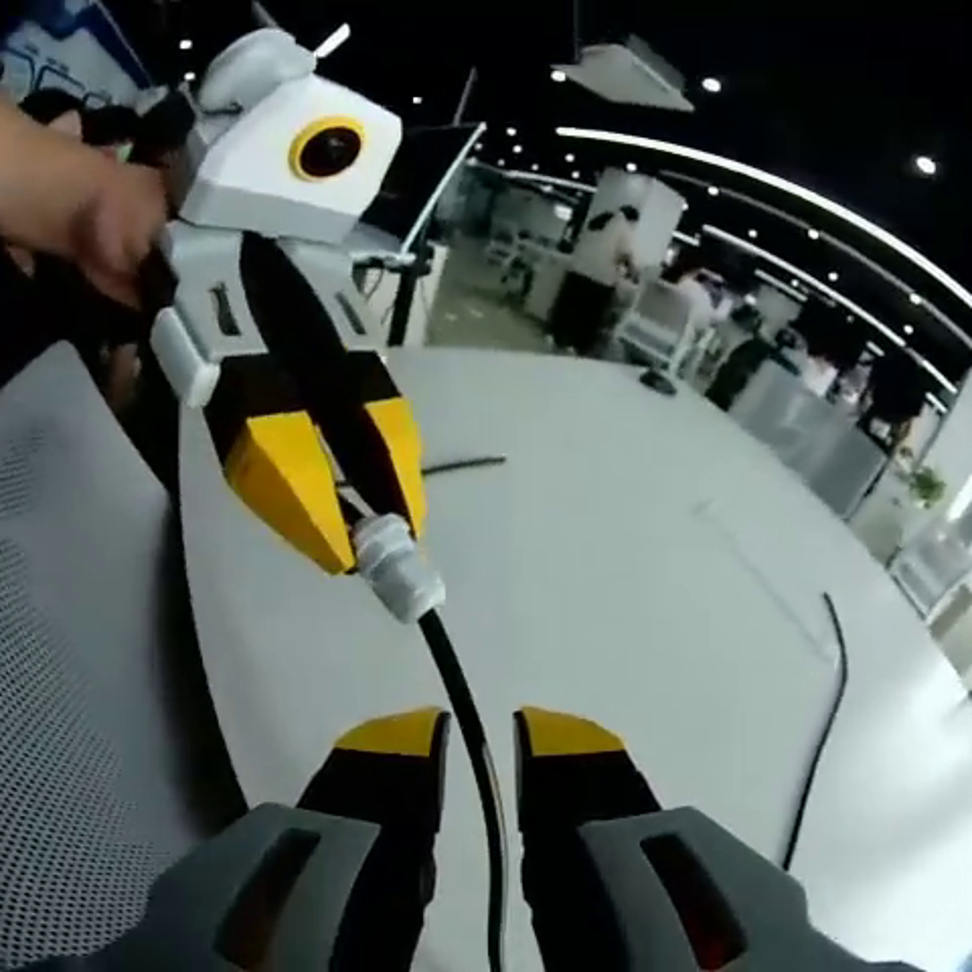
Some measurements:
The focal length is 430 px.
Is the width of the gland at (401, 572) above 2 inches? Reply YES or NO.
NO
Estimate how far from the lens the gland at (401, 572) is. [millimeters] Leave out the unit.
111
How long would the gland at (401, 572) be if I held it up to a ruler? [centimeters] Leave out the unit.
3.0
